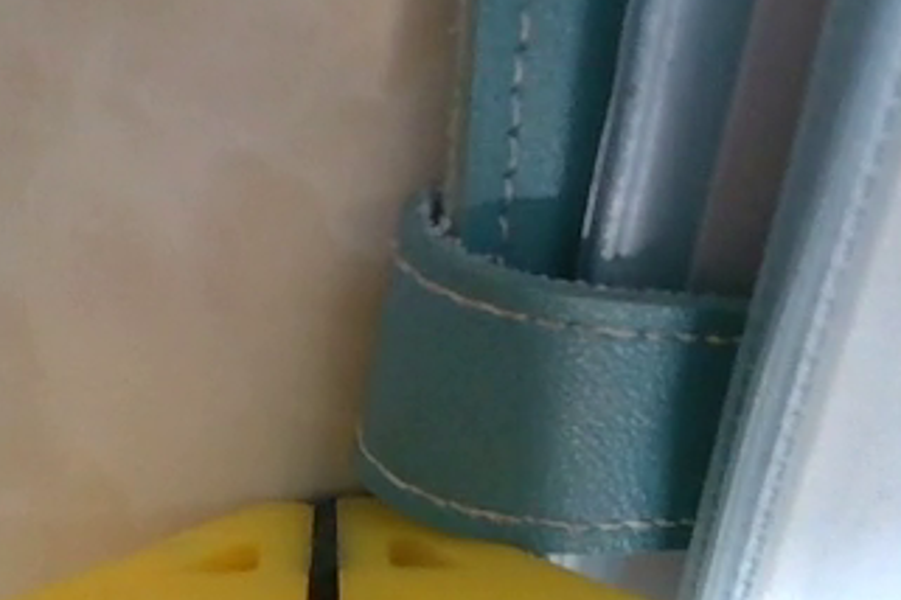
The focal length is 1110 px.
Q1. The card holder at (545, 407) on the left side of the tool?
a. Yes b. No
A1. b

